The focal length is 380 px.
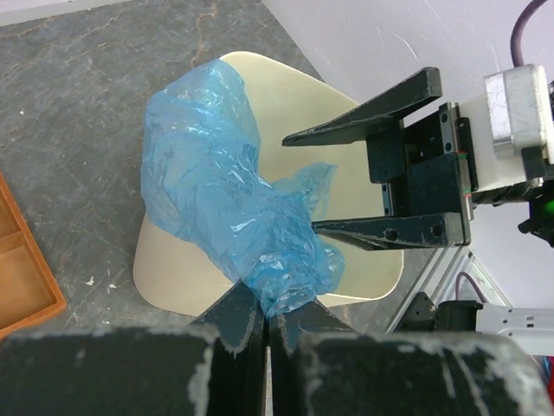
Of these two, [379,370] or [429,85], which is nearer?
[379,370]

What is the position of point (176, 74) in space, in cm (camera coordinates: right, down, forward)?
(-16.5, -21.6, 60.6)

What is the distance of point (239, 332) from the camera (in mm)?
72

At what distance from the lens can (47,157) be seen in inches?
18.12

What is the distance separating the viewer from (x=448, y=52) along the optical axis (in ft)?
2.17

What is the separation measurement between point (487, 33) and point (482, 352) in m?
0.73

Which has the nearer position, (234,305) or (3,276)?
(234,305)

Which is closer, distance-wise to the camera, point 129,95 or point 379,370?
point 379,370

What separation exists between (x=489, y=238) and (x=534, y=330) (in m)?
0.36

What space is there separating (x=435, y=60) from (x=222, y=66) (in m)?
0.52

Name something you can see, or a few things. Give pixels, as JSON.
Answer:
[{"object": "bag", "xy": [221, 199]}]

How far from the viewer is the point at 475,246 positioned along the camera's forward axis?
83.3cm

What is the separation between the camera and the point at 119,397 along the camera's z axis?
0.095 ft

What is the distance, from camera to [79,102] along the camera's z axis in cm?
50.7

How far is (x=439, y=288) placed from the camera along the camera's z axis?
748mm

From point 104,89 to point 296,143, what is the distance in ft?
1.21

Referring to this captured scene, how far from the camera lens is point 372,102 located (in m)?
0.27

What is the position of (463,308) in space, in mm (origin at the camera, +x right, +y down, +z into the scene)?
(275, 149, 550)
